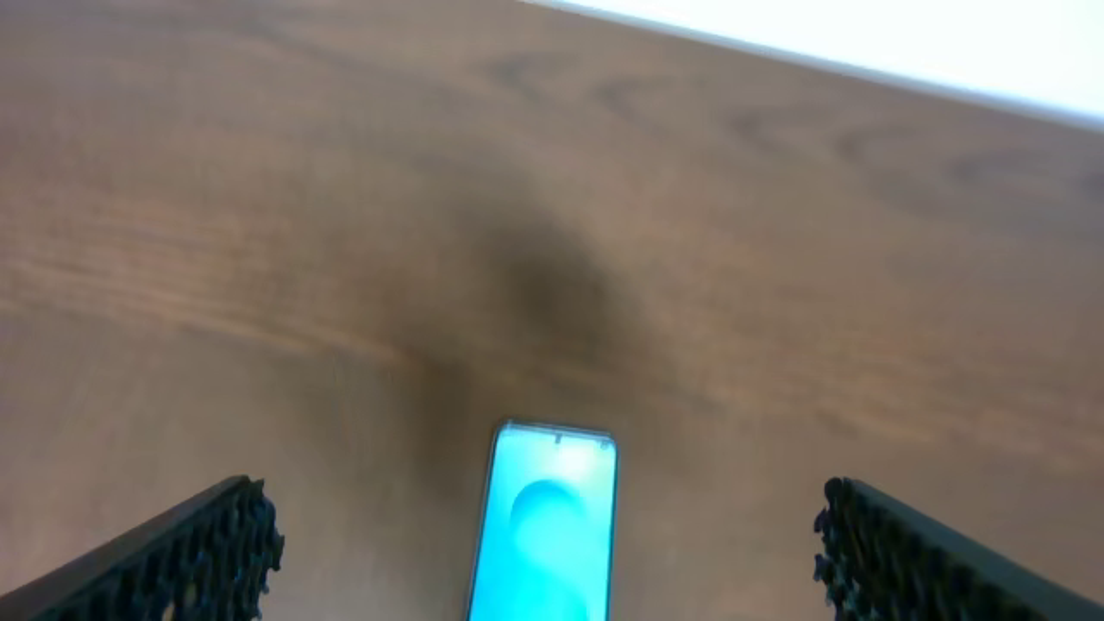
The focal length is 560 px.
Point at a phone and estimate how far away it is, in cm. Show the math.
Location: (549, 501)
Edges: (483, 520), (612, 529)
Apparent size = √((612 - 483)² + (529 - 520)²) = 129 px
True size ≈ 6.7 cm
Distance from the camera = focal length · true size / apparent size = 560 · 6.7 / 129 = 29.1 cm
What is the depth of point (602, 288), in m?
0.363
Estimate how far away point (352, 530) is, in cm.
28.0
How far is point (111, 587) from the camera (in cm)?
6.2
